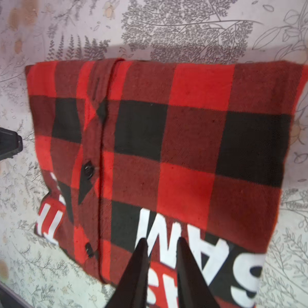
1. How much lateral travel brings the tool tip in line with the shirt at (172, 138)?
right 0.9cm
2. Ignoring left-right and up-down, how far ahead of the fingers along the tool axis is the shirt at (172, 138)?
5.7cm
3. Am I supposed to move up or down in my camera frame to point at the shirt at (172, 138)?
up
